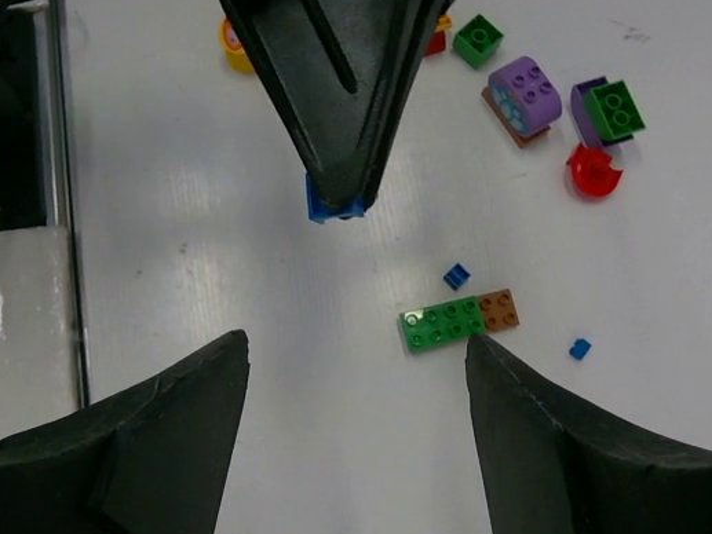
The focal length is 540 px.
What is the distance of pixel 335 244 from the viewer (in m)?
0.459

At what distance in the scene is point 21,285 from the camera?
443 millimetres

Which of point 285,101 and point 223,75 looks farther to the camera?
point 223,75

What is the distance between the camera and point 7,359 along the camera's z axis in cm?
43.2

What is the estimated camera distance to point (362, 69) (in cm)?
16.7

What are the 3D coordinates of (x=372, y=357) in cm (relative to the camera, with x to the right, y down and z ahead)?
(1.4, 7.3, 44.0)

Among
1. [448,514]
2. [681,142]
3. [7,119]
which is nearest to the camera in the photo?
[448,514]

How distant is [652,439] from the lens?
0.075 meters

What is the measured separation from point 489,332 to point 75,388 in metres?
0.334

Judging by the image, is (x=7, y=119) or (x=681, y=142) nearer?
(x=7, y=119)

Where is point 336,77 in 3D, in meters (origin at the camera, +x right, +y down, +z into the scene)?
(-0.006, -0.059, 0.168)

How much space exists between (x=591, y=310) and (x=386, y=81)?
0.355 m

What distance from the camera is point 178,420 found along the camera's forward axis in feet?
0.323

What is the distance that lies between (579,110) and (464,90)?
0.337ft

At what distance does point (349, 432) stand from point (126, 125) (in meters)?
0.326

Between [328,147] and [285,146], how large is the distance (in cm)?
32.0

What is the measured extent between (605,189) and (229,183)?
1.066 feet

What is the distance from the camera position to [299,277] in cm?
45.3

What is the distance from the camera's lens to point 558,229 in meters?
0.465

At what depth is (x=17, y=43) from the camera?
1.583 ft

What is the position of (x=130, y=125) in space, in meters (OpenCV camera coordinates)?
(-0.197, -0.123, 0.479)

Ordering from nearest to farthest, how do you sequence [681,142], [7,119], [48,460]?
[48,460]
[7,119]
[681,142]

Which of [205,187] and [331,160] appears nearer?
[331,160]
